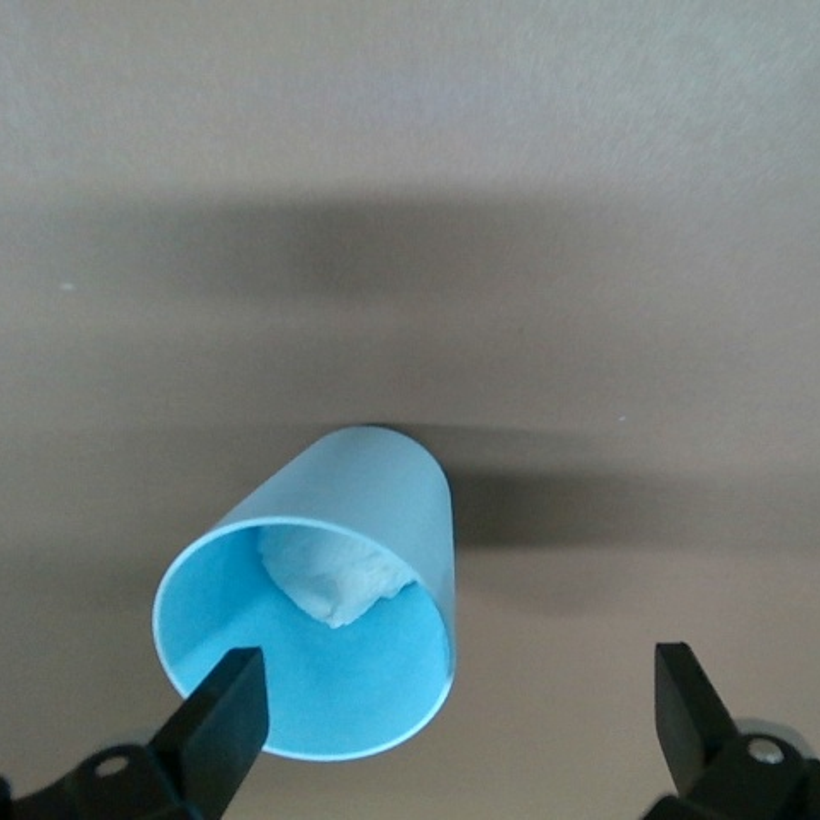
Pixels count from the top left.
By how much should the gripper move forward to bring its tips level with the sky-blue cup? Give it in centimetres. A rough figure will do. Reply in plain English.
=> Projected onto the approach axis, the distance from the fingertips to the sky-blue cup comes to 3 centimetres.
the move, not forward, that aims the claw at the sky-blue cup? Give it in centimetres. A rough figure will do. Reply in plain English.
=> The gripper is lined up with the sky-blue cup once it moves 3 centimetres to the left and 3 centimetres down.
